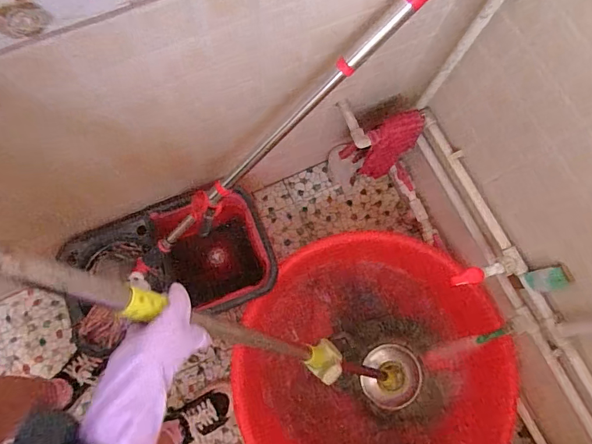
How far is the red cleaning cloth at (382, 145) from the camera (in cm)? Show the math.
Edges: (343, 159), (419, 110)
True span ≈ 20.9 cm
Span in the image = sqrt((419 - 343)^2 + (159 - 110)^2) = 90 px
Focal length ≈ 420 px
Depth = focal length * true span / span in the image = 420 * 20.9 / 90 = 97.5 cm
